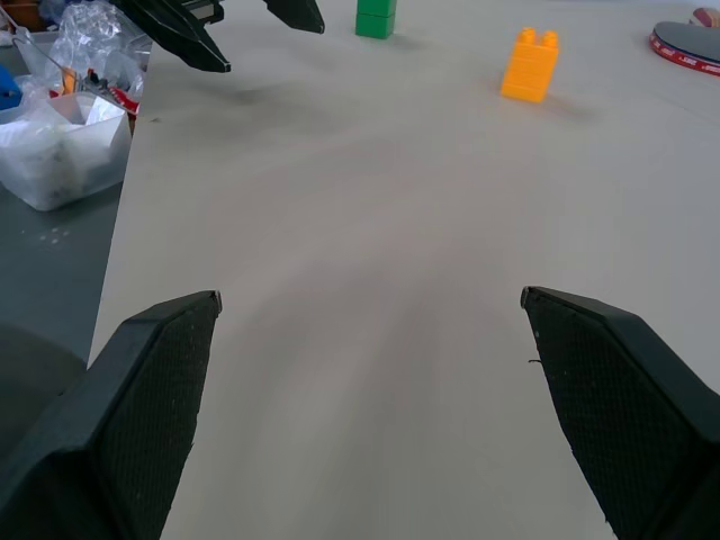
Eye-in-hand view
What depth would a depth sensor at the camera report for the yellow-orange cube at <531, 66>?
0.316 meters
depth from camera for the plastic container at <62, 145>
1.187 meters
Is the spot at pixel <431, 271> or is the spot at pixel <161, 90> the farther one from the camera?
The spot at pixel <161, 90>
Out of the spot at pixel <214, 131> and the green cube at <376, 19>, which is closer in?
The spot at pixel <214, 131>
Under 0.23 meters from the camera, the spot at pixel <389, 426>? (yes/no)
Yes
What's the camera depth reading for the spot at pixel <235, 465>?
0.106 meters
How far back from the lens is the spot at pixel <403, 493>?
0.112 meters
